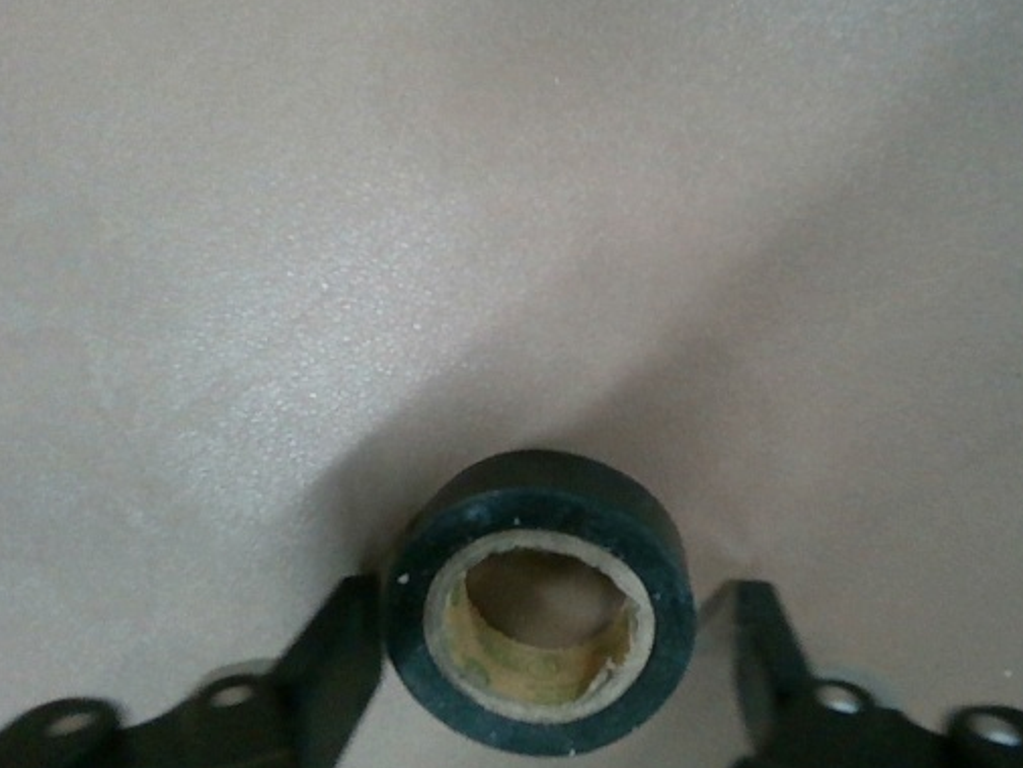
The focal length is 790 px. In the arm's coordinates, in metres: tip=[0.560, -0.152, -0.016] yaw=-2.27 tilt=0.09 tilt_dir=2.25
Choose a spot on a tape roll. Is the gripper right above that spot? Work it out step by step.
Tape roll: pixel (541, 602)
Where the gripper would land: (556, 646)
Error right in the picture ≈ -0.001 m
Error up in the picture ≈ 0.017 m
Picture right, in the arm's axes = (cos(yaw), sin(yaw)) = (cos(-2.27), sin(-2.27)) = (-0.644, -0.765)
Picture up, in the arm's axes = (-sin(yaw), cos(yaw)) = (0.765, -0.644)
Move = error right * picture right + error up * picture up = -0.001 * (-0.644, -0.765) + 0.017 * (0.765, -0.644) = (0.014, -0.010) m
New position = tip + move = (0.560, -0.152) + (0.014, -0.010) = (0.574, -0.162) m
Distance to move = sqrt(0.014^2 + (-0.010)^2) = 0.017 m
Lined up (within 0.02 m)? 0.017 < 0.02, so yes
